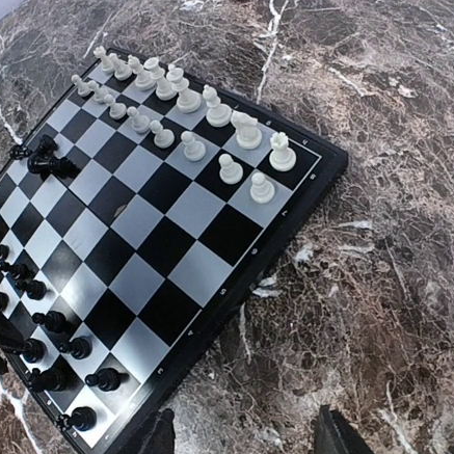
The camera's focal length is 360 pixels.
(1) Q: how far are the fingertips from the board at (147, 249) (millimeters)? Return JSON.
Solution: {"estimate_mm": 167}
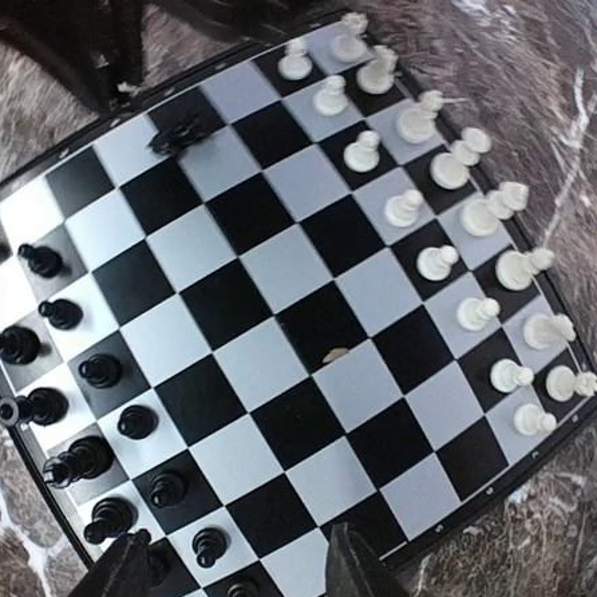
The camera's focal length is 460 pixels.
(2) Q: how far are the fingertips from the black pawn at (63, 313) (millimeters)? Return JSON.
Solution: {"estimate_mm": 146}
